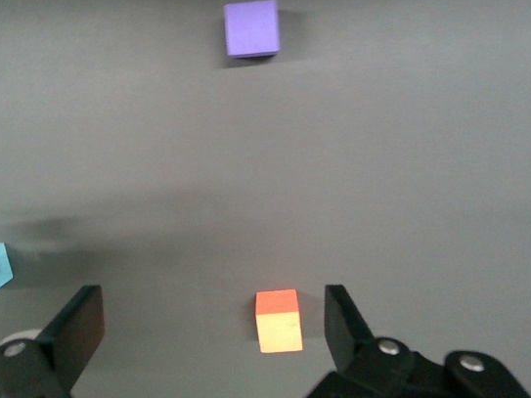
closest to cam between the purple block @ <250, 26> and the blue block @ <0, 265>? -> the purple block
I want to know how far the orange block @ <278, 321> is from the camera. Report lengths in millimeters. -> 533 millimeters
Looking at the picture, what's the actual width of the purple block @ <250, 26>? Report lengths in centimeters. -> 6.6 centimeters
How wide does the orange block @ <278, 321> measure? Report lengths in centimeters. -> 6.5 centimeters
